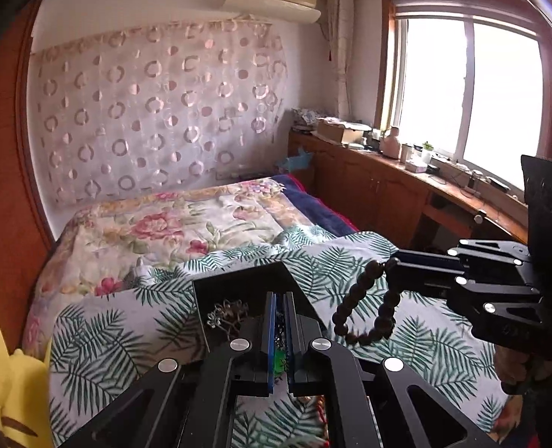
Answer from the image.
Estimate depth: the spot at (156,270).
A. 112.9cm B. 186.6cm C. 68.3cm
C
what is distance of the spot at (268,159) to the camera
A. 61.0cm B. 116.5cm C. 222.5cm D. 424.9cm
C
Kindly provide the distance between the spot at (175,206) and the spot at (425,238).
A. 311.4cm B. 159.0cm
B
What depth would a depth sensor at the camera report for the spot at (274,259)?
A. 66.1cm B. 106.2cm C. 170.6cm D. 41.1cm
D
